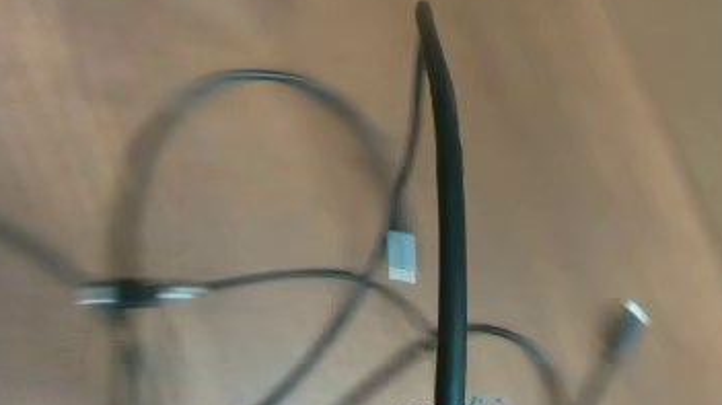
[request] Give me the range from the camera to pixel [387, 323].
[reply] 37.5 centimetres
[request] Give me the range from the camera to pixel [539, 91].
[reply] 45.9 centimetres
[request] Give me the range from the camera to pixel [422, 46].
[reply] 42.7 centimetres
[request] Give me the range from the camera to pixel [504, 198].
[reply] 42.5 centimetres
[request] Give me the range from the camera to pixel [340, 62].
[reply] 40.4 centimetres
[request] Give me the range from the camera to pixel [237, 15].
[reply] 38.6 centimetres
